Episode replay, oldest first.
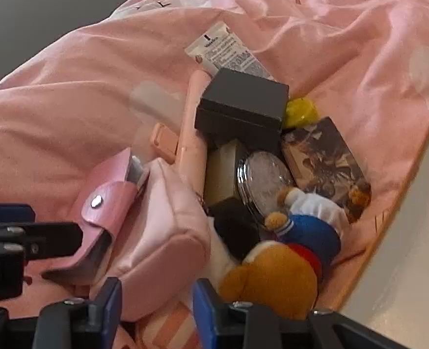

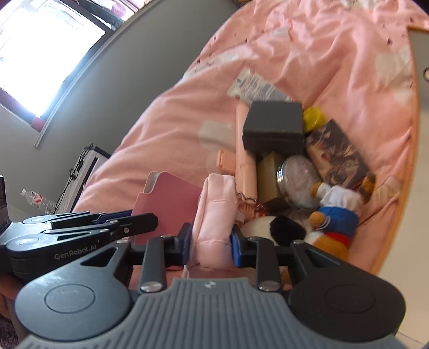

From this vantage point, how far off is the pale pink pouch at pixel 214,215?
Approximately 131 mm
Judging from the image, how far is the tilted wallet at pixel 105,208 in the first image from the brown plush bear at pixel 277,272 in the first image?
Approximately 119 mm
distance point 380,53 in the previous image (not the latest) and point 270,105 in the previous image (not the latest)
Approximately 170 mm
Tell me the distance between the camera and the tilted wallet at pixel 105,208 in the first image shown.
Approximately 237 mm
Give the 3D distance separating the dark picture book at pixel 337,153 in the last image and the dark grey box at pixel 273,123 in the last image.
Approximately 88 mm
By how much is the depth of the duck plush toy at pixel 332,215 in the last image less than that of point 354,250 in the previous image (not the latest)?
114 mm
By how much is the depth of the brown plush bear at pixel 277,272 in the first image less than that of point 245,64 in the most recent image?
95 mm
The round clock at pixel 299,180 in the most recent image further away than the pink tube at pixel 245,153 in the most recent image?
No
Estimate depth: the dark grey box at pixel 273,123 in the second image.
Approximately 223 mm
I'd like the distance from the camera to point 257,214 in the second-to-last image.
Approximately 283 mm
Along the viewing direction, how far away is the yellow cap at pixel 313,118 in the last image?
Approximately 243 mm
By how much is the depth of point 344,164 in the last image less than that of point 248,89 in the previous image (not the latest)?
132 mm
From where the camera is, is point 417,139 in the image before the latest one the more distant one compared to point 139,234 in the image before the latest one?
Yes
